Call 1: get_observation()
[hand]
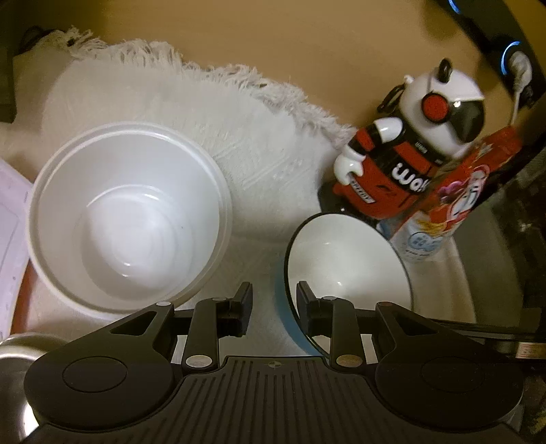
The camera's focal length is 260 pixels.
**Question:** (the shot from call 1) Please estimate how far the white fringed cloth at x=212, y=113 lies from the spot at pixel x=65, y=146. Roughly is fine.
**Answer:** 147 mm.

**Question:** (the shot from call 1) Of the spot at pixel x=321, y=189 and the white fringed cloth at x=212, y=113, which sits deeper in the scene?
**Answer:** The spot at pixel x=321, y=189.

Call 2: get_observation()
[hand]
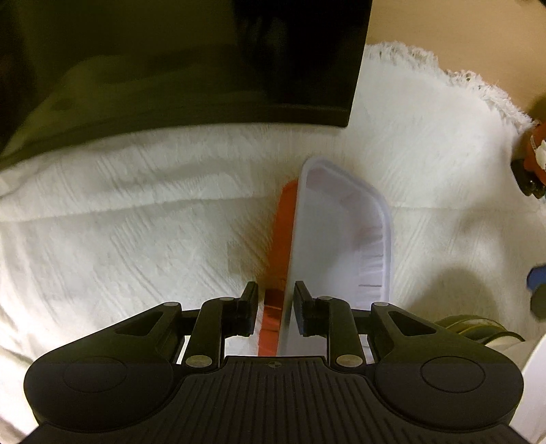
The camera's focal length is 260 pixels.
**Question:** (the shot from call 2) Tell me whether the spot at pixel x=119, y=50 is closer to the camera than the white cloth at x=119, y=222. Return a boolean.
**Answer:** True

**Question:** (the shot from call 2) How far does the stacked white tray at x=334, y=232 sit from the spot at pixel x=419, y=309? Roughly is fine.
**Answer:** 114 mm.

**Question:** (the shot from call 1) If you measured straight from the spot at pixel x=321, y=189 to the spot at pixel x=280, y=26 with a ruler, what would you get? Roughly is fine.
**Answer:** 207 mm.

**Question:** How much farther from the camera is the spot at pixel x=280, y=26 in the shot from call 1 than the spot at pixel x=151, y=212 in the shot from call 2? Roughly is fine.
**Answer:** 27 mm.

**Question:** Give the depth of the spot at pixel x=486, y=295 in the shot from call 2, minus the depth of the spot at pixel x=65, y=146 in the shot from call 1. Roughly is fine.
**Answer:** 69 mm.

